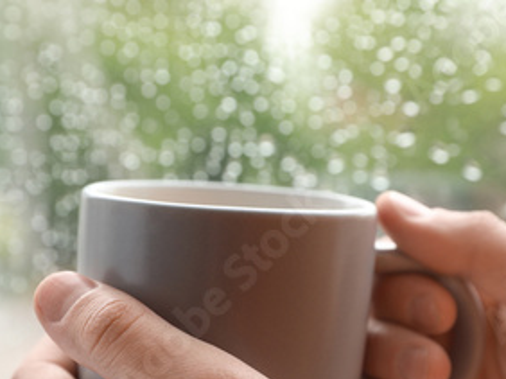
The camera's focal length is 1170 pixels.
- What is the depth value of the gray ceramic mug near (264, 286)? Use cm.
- 32.7 centimeters or so.
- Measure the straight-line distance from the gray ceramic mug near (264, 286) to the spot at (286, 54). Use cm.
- Somewhere around 17.5 centimeters.
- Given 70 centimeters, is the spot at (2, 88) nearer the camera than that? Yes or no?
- Yes.
